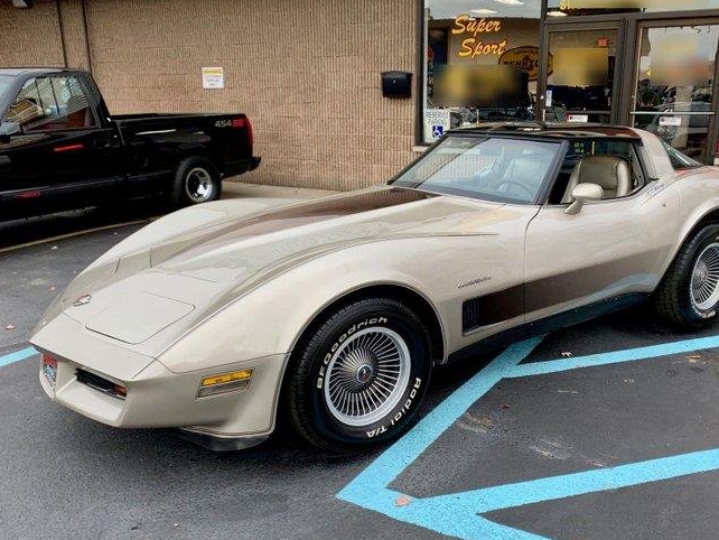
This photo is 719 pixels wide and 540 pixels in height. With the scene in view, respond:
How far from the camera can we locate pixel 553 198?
3.96m

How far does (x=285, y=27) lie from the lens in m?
10.9

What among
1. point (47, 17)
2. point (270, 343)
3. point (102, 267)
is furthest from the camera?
point (47, 17)

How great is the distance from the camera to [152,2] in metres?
12.3

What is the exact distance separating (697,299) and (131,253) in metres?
3.91

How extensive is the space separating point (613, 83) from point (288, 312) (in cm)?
725

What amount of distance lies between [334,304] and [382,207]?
3.64 feet

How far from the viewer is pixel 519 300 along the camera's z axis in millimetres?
3683

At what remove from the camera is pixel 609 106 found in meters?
8.68

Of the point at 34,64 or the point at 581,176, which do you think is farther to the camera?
the point at 34,64

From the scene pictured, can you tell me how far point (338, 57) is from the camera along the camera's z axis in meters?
10.5

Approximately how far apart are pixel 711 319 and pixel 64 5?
13529 mm

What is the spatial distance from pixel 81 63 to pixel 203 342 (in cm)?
1291

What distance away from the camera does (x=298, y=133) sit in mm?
11254

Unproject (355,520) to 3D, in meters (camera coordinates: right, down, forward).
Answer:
(-0.01, 1.04, 2.75)

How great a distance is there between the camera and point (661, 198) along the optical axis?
14.3 feet

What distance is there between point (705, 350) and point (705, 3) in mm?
5558

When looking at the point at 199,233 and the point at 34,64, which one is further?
the point at 34,64

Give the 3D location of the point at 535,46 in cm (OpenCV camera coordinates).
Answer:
(244, -309, 906)

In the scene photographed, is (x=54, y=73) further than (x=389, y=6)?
No

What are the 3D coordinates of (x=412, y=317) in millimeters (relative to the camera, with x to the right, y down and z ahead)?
(261, 232, 3225)

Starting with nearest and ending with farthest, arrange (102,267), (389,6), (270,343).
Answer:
(270,343) < (102,267) < (389,6)

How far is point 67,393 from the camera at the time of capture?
2977mm
